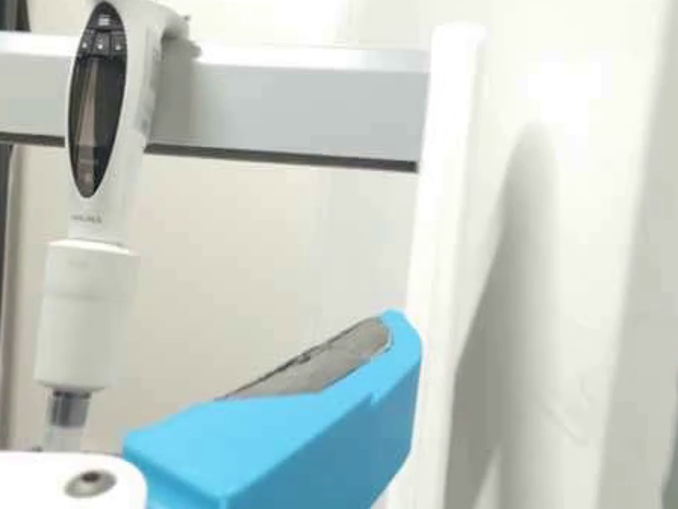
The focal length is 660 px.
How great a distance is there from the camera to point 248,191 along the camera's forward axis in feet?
3.614

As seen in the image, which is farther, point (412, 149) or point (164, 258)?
point (164, 258)

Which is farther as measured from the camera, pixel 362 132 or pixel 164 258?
pixel 164 258

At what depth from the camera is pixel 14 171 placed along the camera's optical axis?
1162 mm

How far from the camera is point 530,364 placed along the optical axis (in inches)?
11.35

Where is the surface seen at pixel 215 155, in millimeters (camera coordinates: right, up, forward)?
(-56, 45, 298)

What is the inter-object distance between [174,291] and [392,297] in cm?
77.4

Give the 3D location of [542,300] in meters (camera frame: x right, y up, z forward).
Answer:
(0.085, -0.019, 0.284)

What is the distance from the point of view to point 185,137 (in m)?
0.289

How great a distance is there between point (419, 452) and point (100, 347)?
131mm

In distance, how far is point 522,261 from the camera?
298 millimetres

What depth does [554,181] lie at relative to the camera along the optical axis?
0.925ft

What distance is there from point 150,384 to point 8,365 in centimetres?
29.4

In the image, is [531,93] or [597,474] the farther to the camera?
[531,93]

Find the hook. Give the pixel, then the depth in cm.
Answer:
[173, 24], 28.7 cm

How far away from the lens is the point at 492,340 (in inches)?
12.47

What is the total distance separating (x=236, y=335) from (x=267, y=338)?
0.052m

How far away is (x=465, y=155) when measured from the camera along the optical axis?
263 mm
